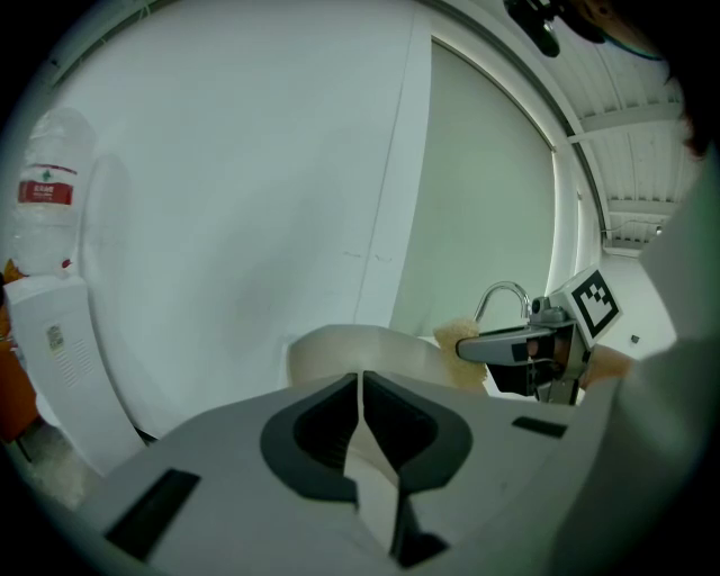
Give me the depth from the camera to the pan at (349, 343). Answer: 14.0 inches
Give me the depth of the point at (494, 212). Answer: 24.7 inches
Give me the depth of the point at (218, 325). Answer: 12.8 inches
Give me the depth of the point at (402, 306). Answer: 23.3 inches
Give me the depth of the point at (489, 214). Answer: 24.5 inches
